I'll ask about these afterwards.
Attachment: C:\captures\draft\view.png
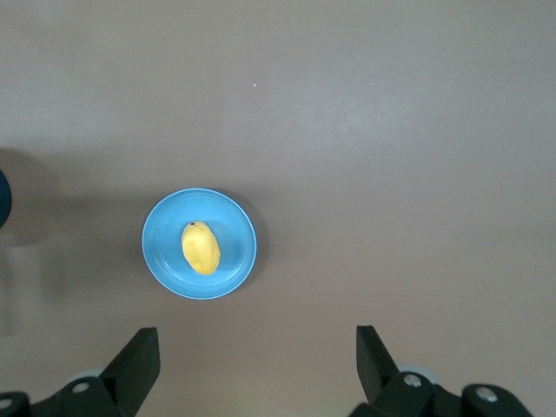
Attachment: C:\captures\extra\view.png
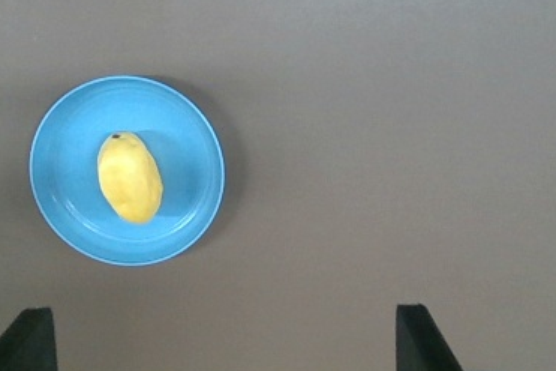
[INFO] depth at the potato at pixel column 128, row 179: 535 millimeters
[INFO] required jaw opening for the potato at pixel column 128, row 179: 56 millimeters
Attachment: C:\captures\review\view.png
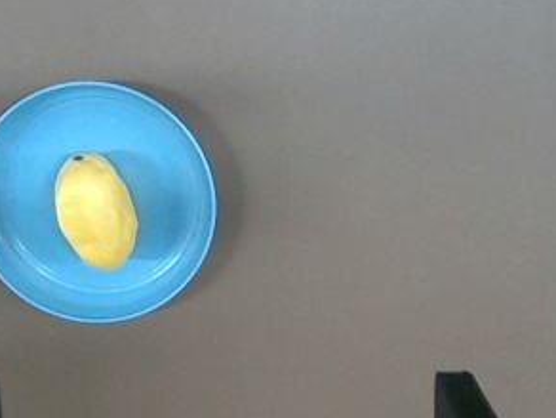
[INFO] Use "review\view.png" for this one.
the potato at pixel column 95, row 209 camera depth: 535 millimeters
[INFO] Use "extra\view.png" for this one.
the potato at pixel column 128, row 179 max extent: 90 millimeters
